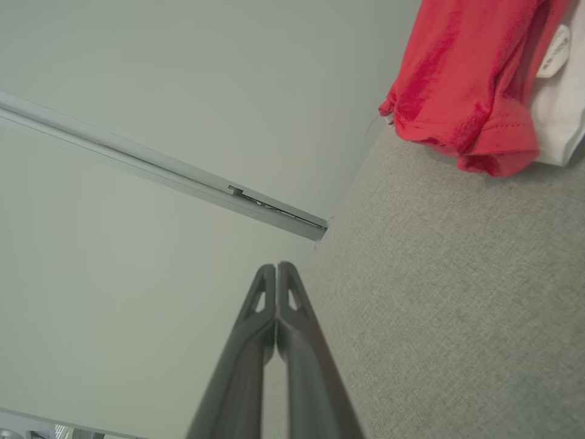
Point (537, 189) is how far from the camera, in m? Number only.
0.171

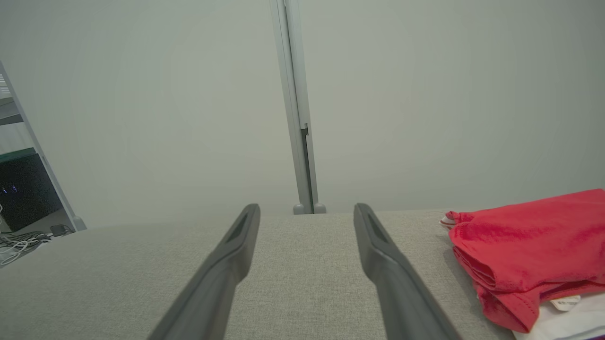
Point (276, 153) is how far from the camera, in m? Number only.
0.716

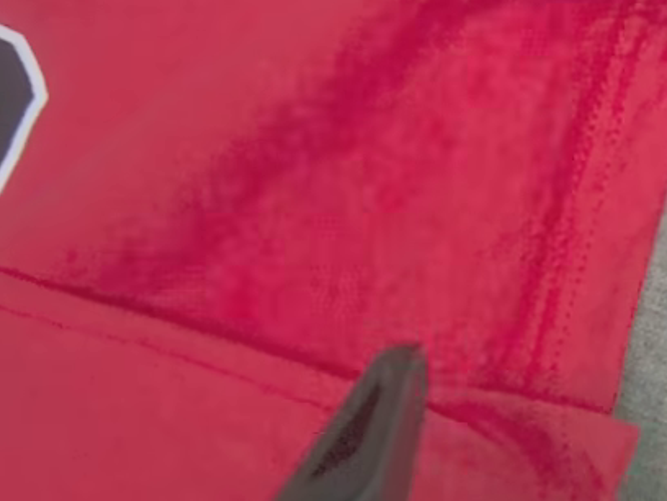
Point (218, 388) is how far from the camera, in m? Number only.
0.144

